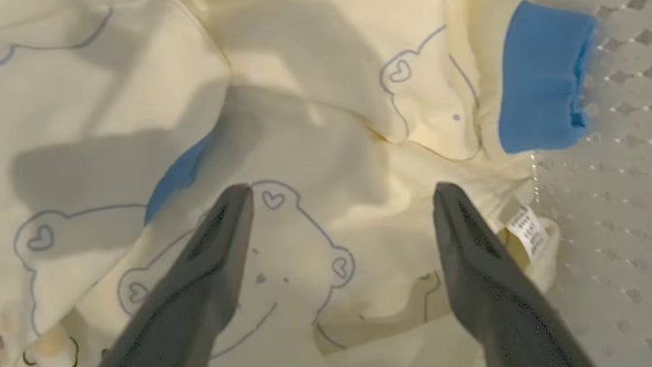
Guess how far the point at <588, 280> is from the lens. Measure in millimeters.
roughly 173 millimeters
Looking at this photo, is the point at <606, 259> or the point at <646, 141> farther from where the picture was taken?
the point at <606, 259>
The point at <588, 326> is how far from the camera, in millimeters?
roughly 173 millimeters
How far do you reckon the point at <588, 326> is from the point at <646, 141>, in millimeters?
roughly 73 millimeters
